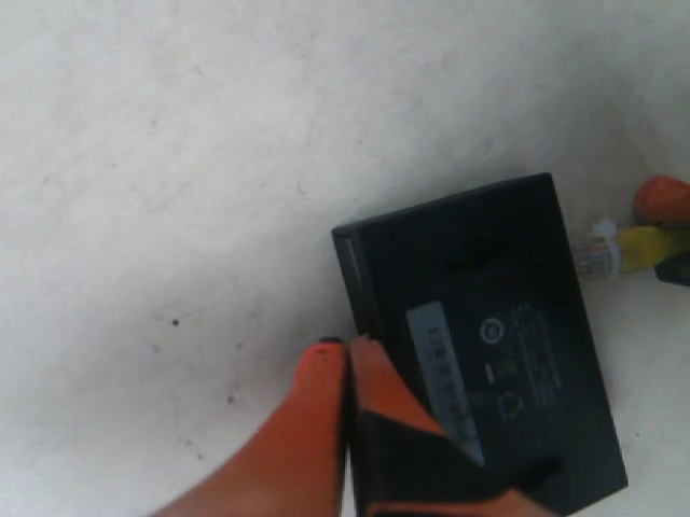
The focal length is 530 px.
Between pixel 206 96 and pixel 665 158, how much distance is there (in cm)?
13.7

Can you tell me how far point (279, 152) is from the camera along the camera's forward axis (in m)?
0.13

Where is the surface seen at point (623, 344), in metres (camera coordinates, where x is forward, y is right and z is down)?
(0.159, 0.083, 0.033)

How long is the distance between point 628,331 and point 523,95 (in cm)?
7.7

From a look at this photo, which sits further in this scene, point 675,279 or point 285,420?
point 675,279

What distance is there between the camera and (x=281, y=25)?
0.14m

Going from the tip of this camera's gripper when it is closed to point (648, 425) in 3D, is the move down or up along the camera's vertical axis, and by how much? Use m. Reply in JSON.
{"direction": "down", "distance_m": 0.026}

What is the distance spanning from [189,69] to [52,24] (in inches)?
1.23

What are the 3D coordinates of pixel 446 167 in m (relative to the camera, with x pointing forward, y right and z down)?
(0.145, 0.028, -0.018)

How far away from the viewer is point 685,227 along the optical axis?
15.2 cm

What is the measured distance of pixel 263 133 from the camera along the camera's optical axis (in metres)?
0.13

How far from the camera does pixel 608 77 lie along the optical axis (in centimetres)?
16.0

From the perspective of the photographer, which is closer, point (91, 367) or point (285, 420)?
point (285, 420)

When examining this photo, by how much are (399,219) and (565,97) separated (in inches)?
2.90

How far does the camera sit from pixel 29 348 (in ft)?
0.39

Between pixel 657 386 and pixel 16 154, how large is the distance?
18.4 cm

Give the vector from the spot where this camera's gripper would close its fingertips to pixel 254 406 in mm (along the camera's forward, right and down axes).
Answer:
(11, -23, 10)

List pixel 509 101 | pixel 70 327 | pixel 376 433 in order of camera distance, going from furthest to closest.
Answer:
pixel 509 101
pixel 70 327
pixel 376 433

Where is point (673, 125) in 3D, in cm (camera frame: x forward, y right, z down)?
(16.6, 10.2, -3.4)

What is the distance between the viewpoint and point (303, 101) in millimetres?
135

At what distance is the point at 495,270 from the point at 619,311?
0.06 m

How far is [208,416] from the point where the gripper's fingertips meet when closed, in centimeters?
3.7

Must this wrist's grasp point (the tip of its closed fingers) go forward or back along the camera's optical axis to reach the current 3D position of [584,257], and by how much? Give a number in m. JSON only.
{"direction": "forward", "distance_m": 0.035}

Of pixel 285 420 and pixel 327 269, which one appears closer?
pixel 285 420

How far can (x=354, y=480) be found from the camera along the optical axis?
0.10 m

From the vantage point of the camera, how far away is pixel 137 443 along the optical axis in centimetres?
12.3

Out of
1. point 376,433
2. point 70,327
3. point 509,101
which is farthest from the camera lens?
point 509,101
